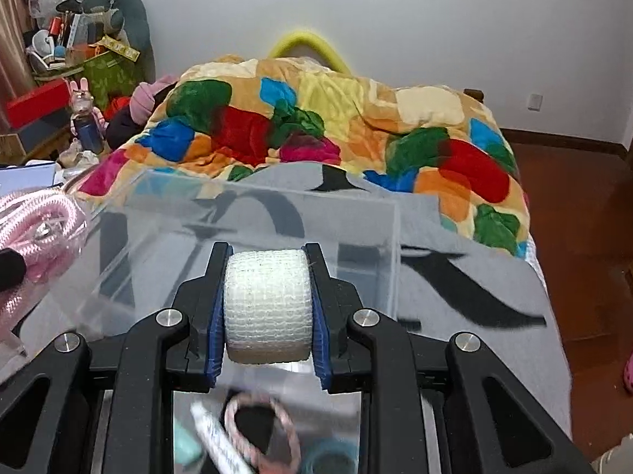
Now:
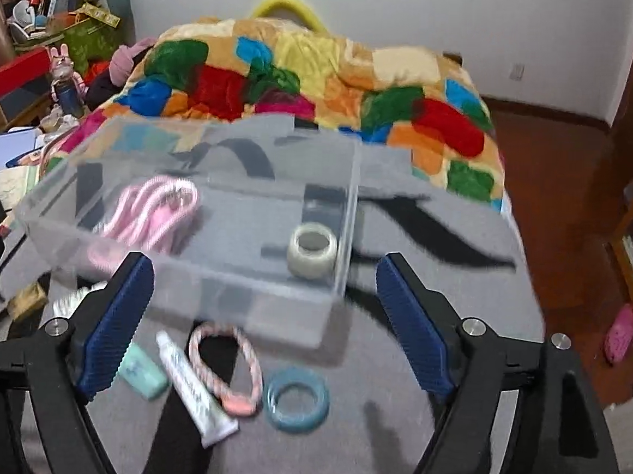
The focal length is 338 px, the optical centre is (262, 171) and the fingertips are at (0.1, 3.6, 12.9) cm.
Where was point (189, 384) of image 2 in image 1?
[225, 454]
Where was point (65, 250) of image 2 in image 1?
[89, 309]
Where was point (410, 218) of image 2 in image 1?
[442, 277]
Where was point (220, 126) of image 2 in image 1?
[244, 172]
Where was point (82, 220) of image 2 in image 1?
[107, 278]
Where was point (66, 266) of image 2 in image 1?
[92, 325]
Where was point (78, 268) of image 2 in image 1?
[104, 328]
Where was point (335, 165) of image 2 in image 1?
[368, 223]
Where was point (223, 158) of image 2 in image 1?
[250, 210]
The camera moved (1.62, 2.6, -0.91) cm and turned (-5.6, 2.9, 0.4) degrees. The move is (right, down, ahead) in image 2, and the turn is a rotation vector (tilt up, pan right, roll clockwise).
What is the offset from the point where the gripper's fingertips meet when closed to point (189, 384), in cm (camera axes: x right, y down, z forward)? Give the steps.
In image 1: (225, 454)
Lens distortion: too large to triangulate
Depth ≈ 17.5 cm
Right of the camera ≈ -4.5 cm
Down from the camera ≈ 13.1 cm
Offset = (right, down, depth) - fingertips = (-4.5, 13.1, 17.5) - (0.1, 3.6, 12.9) = (-4.6, 9.5, 4.6) cm
Between the fingers? no
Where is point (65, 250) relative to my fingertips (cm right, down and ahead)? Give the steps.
In image 1: (89, 309)
Lens distortion: too large to triangulate
Depth ≈ 23.2 cm
Right of the camera ≈ -15.8 cm
Down from the camera ≈ 6.3 cm
Offset = (right, down, depth) - fingertips = (-15.8, 6.3, 23.2) - (0.1, 3.6, 12.9) = (-15.9, 2.7, 10.3) cm
Between the fingers? no
